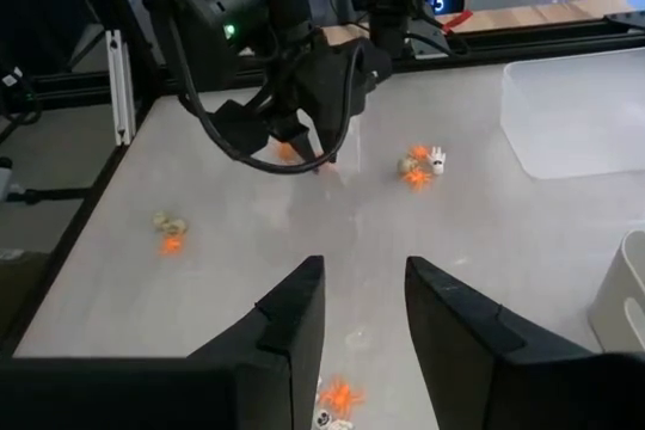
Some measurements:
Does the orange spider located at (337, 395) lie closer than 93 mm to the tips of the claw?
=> No.
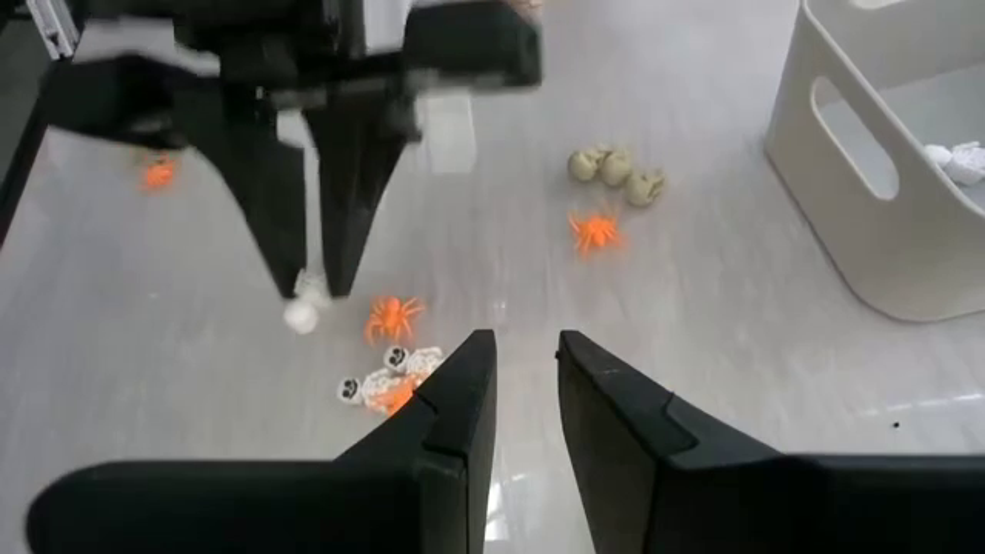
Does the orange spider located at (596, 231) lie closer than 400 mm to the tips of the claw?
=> Yes.
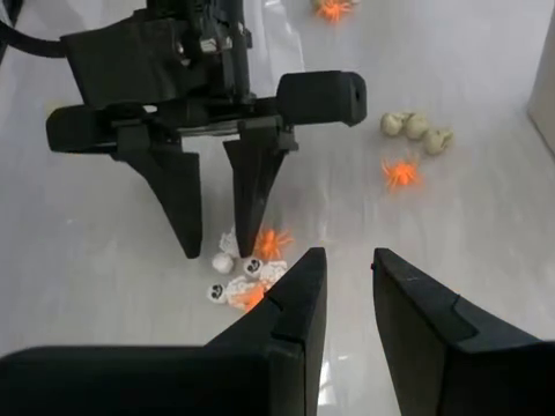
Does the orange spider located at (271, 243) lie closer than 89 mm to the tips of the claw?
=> No.
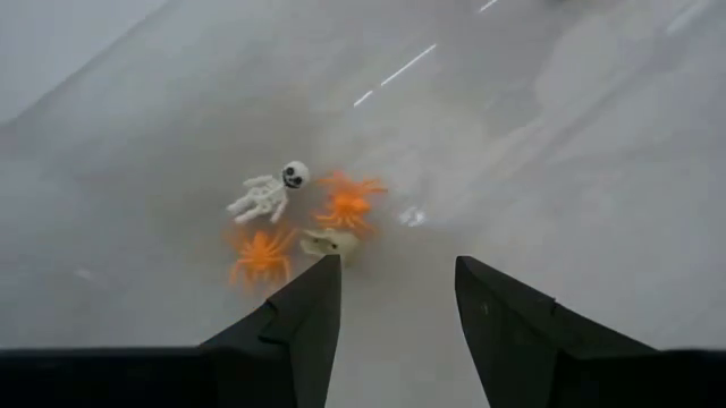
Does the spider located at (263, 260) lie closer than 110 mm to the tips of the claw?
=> Yes.
